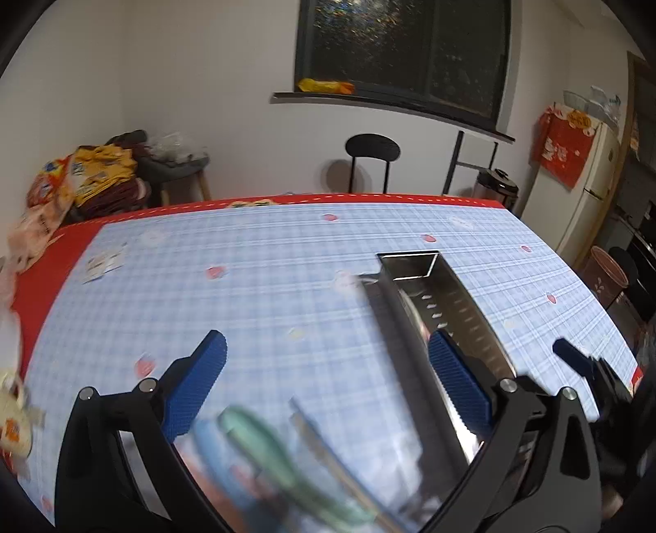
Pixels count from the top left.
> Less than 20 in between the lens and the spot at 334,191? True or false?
false
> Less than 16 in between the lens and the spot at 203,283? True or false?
true
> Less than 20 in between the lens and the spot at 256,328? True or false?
true
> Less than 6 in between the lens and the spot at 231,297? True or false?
false
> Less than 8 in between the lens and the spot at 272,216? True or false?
false
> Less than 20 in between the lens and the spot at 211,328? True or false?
true
